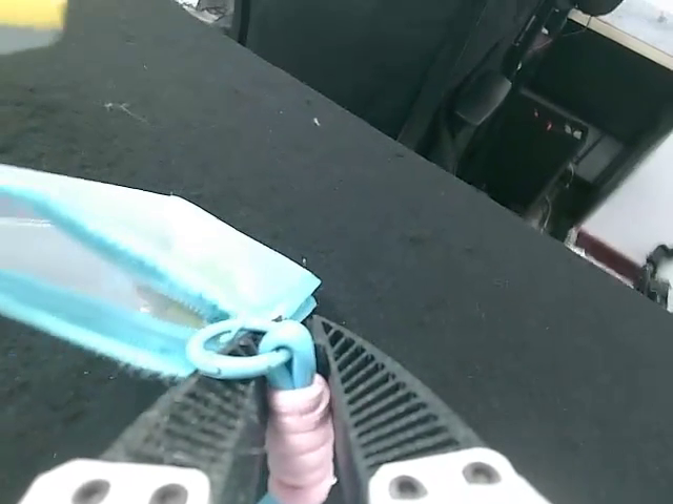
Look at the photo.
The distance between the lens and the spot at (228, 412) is 94 mm.
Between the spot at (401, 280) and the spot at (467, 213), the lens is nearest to the spot at (401, 280).
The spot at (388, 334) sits 322 mm from the camera.
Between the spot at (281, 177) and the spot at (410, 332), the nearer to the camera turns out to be the spot at (410, 332).
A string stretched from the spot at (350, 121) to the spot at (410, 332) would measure 235 mm.
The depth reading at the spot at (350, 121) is 471 mm.
